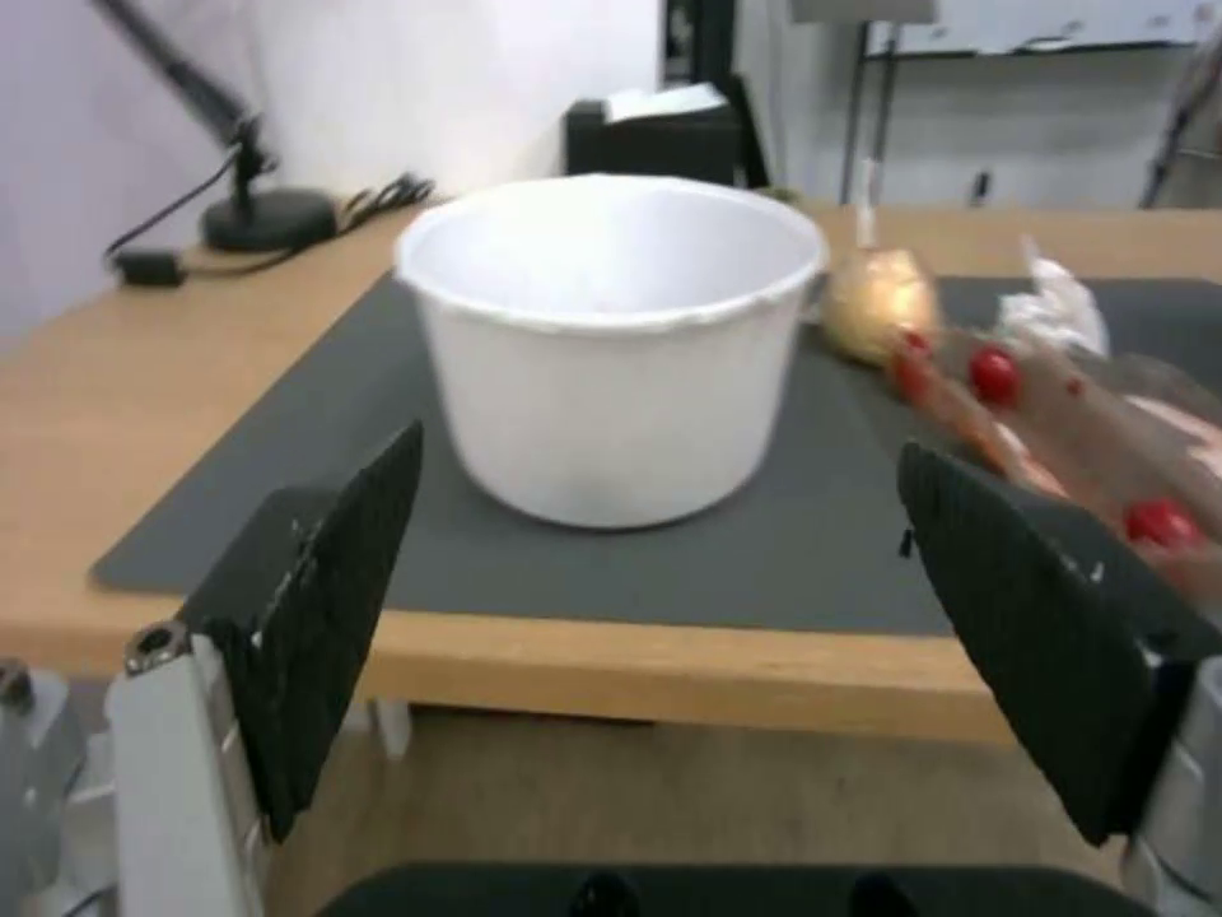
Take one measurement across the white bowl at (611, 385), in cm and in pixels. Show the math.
True span ~ 21.3 cm
Opposite edges: (611, 176), (611, 526)
Span in pixels = 526 - 176 = 350 px
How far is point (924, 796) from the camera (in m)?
1.146
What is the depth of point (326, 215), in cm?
70.3
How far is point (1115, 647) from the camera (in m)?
0.075
